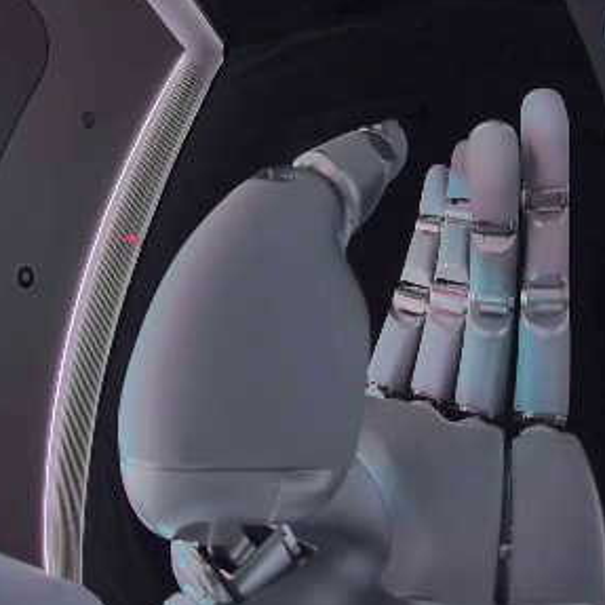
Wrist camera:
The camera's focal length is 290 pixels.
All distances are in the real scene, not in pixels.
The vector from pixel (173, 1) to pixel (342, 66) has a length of 135 centimeters.
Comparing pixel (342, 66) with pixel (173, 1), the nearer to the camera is pixel (342, 66).
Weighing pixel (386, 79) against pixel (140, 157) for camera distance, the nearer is pixel (386, 79).
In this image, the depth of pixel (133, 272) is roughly 142 centimeters.
